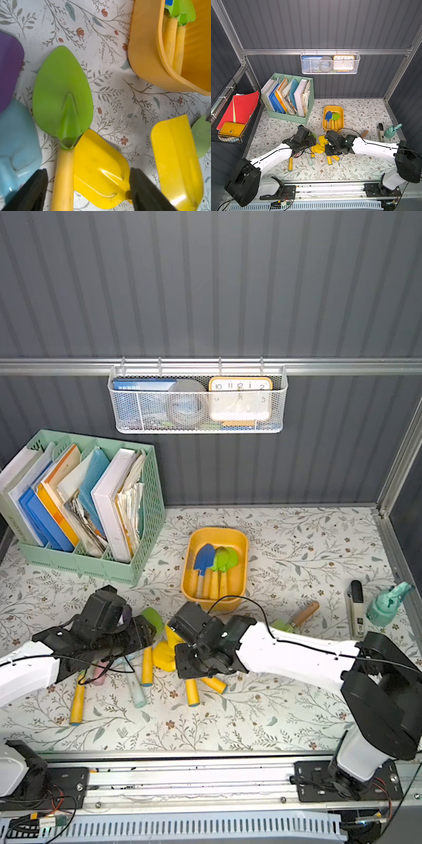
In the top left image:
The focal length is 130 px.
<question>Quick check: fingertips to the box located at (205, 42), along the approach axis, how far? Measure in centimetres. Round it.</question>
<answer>about 20 centimetres</answer>
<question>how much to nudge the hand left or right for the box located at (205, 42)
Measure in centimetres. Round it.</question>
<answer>right: 22 centimetres</answer>
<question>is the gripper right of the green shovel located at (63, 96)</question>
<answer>yes</answer>
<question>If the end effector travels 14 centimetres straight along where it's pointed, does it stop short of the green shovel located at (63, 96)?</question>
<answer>no</answer>
